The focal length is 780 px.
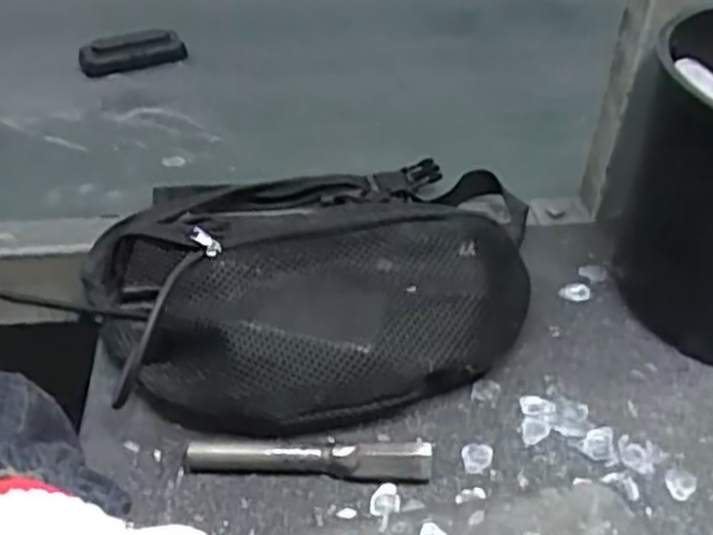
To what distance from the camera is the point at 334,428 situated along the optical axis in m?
0.460

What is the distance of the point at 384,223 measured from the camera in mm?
497

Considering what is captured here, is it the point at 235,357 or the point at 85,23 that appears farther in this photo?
the point at 85,23

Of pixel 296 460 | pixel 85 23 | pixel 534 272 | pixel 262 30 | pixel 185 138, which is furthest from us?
pixel 85 23

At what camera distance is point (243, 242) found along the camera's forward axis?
1.587 feet

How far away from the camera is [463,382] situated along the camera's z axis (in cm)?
48.5

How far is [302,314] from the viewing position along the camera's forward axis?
1.519 ft

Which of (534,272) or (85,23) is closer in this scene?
(534,272)

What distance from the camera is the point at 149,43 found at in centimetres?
90.4

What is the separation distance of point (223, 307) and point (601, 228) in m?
0.323

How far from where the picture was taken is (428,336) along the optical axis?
463mm

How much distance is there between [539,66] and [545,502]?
2.066 ft

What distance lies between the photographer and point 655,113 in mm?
510

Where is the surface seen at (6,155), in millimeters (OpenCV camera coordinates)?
(-332, -107, 740)

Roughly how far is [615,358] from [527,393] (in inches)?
2.85

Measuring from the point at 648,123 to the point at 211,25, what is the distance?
0.769m

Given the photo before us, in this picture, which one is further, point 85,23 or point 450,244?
point 85,23

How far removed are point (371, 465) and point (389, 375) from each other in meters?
0.051

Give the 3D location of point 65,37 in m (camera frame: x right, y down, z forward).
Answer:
(-0.496, -0.392, 1.319)

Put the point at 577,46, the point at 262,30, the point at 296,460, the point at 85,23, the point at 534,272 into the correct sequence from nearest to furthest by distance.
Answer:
the point at 296,460, the point at 534,272, the point at 577,46, the point at 262,30, the point at 85,23

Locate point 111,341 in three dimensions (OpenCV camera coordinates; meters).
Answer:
(-0.156, 0.047, 0.498)

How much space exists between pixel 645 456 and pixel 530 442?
6.7cm

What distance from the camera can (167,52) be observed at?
2.952 feet
